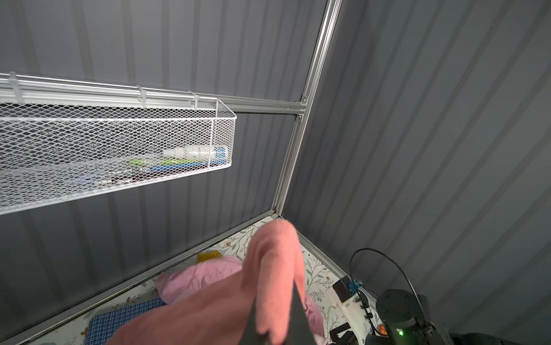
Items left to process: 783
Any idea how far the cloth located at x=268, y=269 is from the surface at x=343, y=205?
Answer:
682 mm.
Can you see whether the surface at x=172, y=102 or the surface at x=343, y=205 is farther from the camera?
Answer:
The surface at x=343, y=205.
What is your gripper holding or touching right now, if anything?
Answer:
My gripper is holding a piece of pink fabric.
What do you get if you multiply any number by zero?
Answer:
Any number multiplied by zero gives zero.
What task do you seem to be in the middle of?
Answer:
Handling laundry or cloth items
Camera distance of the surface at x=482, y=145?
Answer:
446 mm.
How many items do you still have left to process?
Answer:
783 items
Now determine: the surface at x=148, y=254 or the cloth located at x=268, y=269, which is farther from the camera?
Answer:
The surface at x=148, y=254.
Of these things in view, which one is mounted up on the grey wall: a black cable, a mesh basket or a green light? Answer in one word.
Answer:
Basket
